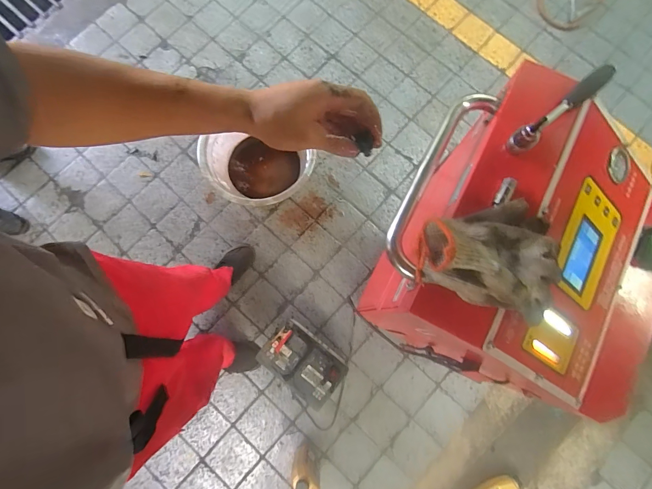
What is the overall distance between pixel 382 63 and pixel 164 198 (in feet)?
3.628

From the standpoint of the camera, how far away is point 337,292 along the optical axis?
135.6 centimetres

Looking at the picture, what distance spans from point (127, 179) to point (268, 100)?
4.382 feet

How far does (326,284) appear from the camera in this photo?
4.489ft

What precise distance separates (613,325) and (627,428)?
41.15 inches

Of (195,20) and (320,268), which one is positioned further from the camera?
(195,20)

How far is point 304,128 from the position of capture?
1.209 ft

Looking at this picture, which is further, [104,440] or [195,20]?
[195,20]

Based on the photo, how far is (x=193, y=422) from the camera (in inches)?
49.03

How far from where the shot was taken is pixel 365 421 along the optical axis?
128.8 centimetres

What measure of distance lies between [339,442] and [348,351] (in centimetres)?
32.1

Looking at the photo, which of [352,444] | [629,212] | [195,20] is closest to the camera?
[629,212]

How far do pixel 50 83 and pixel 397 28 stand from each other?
1.587 meters

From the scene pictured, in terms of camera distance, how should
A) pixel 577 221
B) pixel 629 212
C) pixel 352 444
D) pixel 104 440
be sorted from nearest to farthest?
pixel 104 440 → pixel 577 221 → pixel 629 212 → pixel 352 444

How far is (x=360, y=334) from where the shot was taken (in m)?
1.344

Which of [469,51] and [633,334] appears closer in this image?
[633,334]

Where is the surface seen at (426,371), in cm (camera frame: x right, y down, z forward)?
(37.2, 47.4, 129.9)

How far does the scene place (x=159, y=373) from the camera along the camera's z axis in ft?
1.986

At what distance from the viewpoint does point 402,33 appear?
5.108 feet

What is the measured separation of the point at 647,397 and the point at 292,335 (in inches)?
54.09

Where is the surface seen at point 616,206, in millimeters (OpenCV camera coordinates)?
(460, -60, 554)

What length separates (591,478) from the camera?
4.085 ft

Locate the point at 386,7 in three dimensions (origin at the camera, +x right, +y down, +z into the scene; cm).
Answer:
(27.2, -107.3, 158.4)
